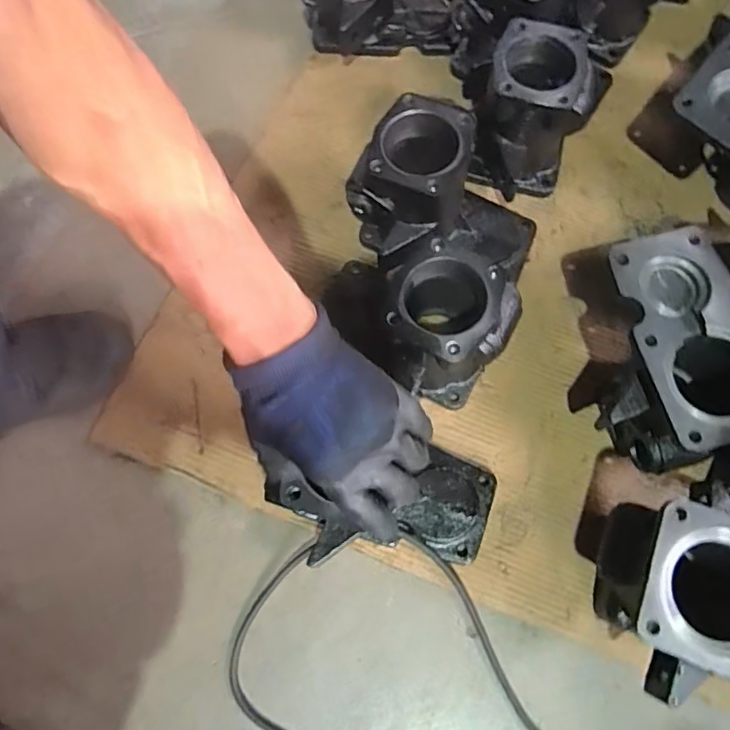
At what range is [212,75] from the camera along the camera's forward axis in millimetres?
726

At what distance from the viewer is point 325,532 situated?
46.7cm

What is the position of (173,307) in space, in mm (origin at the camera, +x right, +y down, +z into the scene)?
(-209, -63, 624)

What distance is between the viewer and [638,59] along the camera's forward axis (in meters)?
0.681

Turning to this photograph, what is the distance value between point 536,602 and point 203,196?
1.472 feet

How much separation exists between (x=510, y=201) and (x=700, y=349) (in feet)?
0.856

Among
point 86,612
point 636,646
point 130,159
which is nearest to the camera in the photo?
point 130,159

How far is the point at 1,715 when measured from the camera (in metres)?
0.500

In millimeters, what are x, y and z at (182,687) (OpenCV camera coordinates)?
(-165, 294, 497)

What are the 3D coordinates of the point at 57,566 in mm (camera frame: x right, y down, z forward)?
(-302, 201, 558)

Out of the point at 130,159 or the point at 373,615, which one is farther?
the point at 373,615

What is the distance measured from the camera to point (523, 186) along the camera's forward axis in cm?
62.2

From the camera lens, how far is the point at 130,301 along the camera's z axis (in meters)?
0.653

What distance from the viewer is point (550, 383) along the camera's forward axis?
55.9 centimetres

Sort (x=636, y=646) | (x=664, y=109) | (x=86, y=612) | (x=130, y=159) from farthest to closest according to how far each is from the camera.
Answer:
1. (x=664, y=109)
2. (x=86, y=612)
3. (x=636, y=646)
4. (x=130, y=159)

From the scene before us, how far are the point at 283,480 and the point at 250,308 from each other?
0.155m

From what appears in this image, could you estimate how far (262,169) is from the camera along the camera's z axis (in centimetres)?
66.2

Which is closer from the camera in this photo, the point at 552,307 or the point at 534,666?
the point at 534,666

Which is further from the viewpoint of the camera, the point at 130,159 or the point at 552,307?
the point at 552,307

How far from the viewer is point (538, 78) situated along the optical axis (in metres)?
0.577

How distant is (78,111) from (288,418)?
185 mm

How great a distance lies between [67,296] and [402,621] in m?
0.515

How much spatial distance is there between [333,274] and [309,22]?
1.136 feet
